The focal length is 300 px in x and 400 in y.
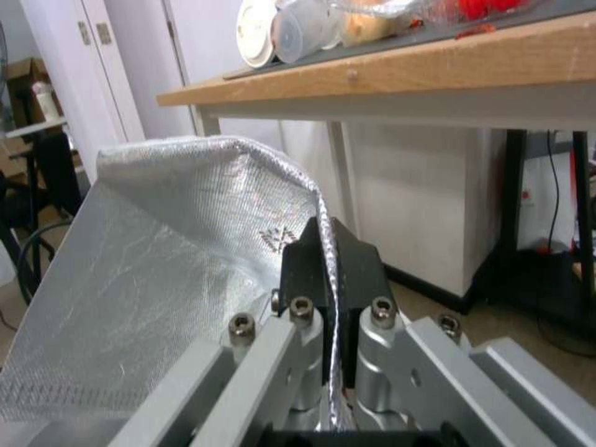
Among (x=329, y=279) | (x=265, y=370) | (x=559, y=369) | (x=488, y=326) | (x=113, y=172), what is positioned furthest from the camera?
(x=488, y=326)

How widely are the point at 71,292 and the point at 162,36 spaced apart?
1.12 m

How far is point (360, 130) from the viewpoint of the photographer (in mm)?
1143

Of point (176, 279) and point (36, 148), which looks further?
point (36, 148)

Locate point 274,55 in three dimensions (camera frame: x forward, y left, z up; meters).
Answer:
(0.491, 0.040, 0.206)

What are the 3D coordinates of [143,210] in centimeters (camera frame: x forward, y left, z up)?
(19.3, 9.9, 0.6)

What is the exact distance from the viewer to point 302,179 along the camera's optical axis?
13.9 cm

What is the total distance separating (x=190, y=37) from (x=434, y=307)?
1204mm

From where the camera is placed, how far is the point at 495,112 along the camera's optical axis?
0.20 m

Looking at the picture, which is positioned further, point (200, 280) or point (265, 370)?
point (200, 280)

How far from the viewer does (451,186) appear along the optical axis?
3.113 feet

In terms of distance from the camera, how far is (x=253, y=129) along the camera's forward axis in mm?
1395

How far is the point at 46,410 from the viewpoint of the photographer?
170 millimetres

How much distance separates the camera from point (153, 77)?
3.596ft

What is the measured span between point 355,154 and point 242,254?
42.57 inches

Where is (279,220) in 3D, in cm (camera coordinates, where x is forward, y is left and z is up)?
(15.9, 1.0, 0.1)

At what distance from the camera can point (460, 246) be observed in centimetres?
99.5

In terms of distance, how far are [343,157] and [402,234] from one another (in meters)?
0.32

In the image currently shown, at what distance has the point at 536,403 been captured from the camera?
2.53 inches

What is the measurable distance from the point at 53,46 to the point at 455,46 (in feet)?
3.51

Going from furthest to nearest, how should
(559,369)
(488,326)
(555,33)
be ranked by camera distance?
(488,326) → (559,369) → (555,33)

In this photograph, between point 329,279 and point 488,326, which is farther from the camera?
point 488,326

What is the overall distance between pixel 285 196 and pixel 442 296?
111.6cm
